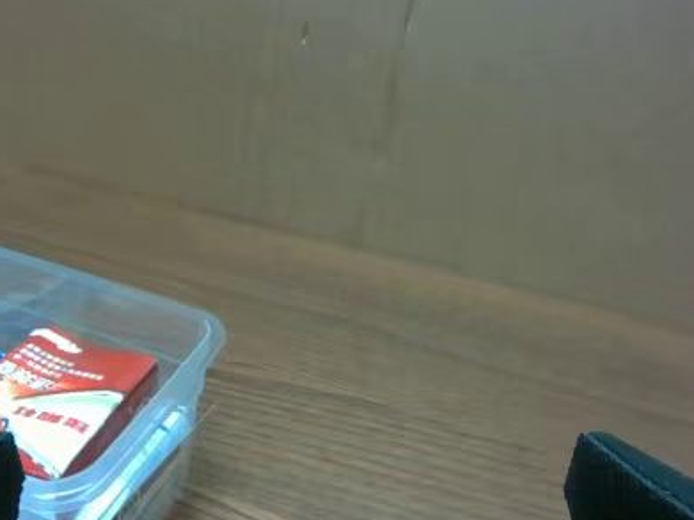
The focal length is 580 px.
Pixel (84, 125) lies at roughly 67.2 cm from the camera.
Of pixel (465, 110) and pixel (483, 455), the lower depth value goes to pixel (483, 455).
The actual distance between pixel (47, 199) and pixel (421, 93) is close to 43.3 cm.
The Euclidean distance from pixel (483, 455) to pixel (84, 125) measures 57.8 cm.
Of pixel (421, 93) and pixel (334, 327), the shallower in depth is pixel (334, 327).
